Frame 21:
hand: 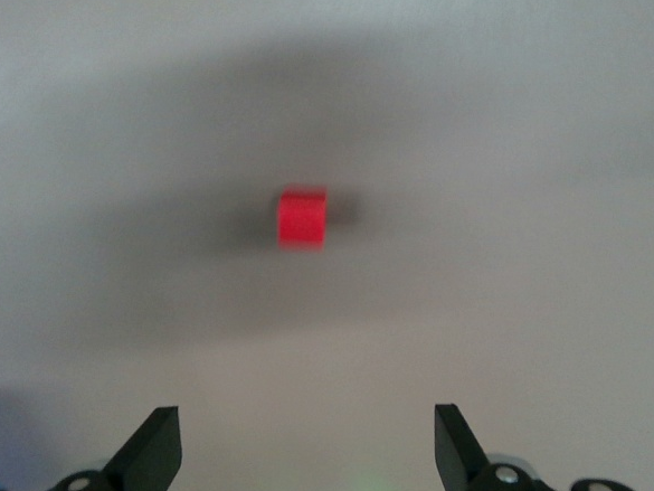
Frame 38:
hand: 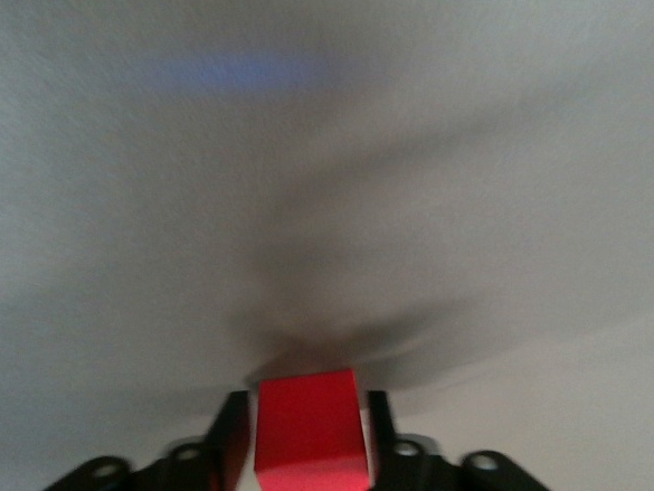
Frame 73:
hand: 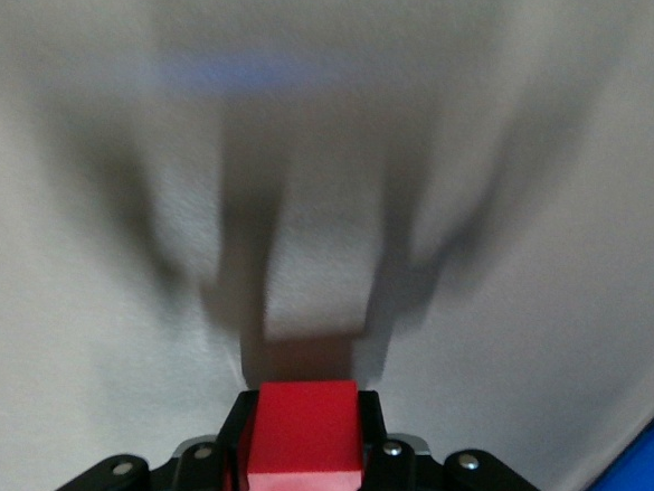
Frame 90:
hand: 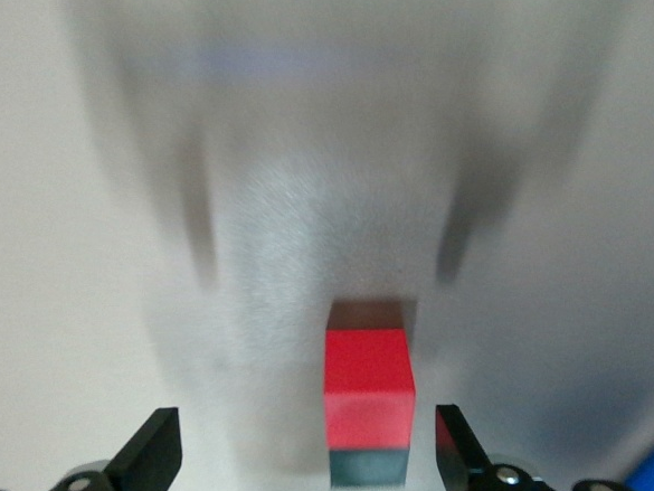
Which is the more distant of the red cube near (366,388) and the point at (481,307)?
the point at (481,307)
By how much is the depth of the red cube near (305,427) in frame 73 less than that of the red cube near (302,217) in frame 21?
192mm
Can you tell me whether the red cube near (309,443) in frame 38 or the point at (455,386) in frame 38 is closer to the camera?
the red cube near (309,443) in frame 38
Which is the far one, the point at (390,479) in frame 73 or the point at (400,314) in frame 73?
the point at (400,314) in frame 73
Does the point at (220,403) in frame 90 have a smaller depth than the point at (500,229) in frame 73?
no
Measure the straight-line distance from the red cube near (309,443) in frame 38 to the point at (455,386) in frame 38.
around 62mm
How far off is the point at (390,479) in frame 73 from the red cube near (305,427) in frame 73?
around 42mm
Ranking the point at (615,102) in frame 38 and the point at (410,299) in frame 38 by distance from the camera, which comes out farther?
the point at (410,299) in frame 38
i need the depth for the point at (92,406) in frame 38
around 157mm
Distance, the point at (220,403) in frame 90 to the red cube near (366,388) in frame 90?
around 95mm
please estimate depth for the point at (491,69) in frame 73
around 107mm
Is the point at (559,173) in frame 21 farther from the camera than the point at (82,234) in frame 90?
yes
